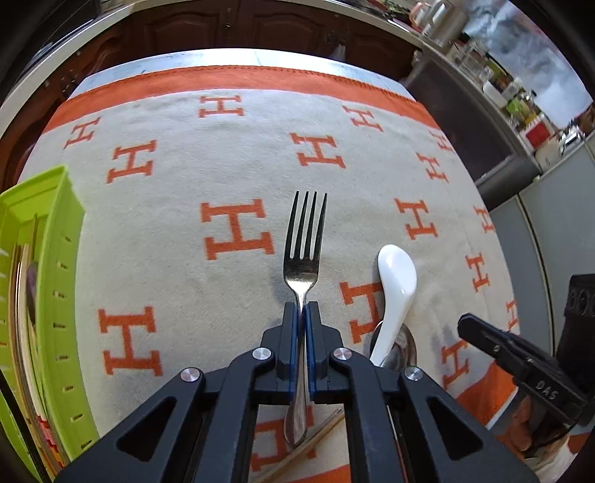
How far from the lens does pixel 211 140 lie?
0.177m

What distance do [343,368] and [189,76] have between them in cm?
33.8

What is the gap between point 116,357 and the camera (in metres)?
0.102

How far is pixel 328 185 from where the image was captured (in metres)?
0.189

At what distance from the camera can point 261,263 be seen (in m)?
0.151

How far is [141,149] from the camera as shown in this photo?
0.156m

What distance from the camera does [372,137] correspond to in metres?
0.236

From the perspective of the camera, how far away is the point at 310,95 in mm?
239

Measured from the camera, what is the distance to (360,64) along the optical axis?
0.664 metres

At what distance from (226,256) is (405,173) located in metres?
0.210

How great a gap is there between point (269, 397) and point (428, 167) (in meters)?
0.306

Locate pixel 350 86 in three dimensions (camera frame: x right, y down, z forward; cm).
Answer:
(8.4, -25.6, 28.0)

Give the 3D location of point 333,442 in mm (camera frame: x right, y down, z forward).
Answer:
(26, 134, 117)

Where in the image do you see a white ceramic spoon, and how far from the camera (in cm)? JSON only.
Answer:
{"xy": [394, 294], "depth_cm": 14.7}

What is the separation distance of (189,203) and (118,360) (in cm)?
12.3

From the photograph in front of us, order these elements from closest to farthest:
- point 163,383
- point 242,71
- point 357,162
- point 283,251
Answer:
point 163,383 < point 283,251 < point 357,162 < point 242,71

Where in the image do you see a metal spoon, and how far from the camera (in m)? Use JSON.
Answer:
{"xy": [407, 347], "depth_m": 0.146}

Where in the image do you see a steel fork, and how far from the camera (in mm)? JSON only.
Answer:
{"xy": [306, 259], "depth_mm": 152}

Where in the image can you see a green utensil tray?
(48, 267)

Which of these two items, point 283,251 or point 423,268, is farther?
point 423,268

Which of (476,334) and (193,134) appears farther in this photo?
(193,134)

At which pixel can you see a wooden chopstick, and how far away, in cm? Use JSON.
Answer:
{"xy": [317, 435], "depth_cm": 11.6}
